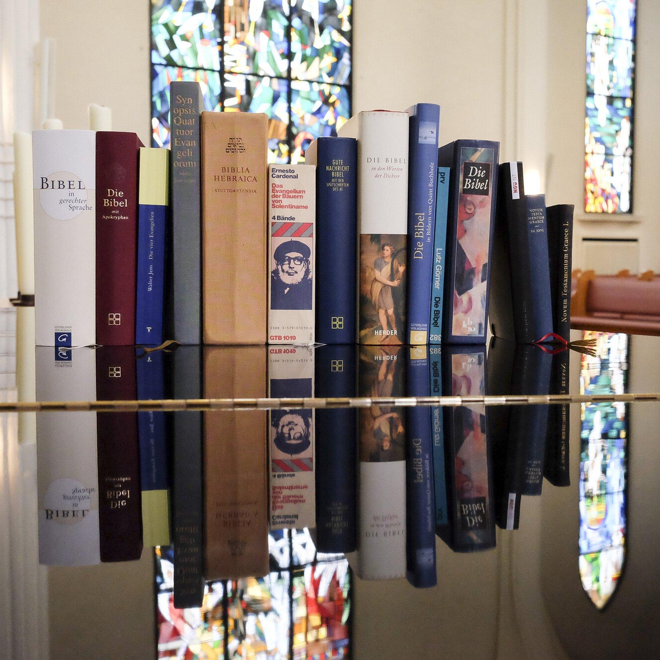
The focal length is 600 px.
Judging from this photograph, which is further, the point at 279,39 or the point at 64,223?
the point at 279,39

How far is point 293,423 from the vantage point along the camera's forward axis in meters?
0.32

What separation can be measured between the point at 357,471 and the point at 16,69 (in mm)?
3454

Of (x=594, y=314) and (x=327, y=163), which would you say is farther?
(x=594, y=314)

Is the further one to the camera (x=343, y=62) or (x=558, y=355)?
(x=343, y=62)

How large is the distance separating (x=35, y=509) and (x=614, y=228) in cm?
563

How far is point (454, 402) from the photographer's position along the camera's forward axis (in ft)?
1.20

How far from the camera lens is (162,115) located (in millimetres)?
3713

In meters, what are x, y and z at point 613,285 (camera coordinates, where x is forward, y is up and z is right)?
(4.09, 0.30, 1.94)

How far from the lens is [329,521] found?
0.20m

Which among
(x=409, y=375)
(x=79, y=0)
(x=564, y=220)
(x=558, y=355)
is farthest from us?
(x=79, y=0)

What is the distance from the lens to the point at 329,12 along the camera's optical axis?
415 cm

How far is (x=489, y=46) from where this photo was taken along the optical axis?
4469 millimetres

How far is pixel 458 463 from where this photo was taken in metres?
0.26

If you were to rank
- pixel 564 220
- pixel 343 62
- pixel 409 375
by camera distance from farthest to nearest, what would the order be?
pixel 343 62 → pixel 564 220 → pixel 409 375

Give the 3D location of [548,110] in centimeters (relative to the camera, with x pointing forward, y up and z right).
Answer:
(475, 174, 174)

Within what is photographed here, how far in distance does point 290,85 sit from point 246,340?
3.79 m

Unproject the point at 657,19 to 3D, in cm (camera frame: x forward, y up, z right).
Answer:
(518, 269, 284)

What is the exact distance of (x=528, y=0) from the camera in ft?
14.9

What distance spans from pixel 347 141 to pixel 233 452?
0.55 meters

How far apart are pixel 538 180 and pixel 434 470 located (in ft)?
16.2

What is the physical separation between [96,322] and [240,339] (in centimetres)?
16

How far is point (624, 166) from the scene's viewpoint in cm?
520
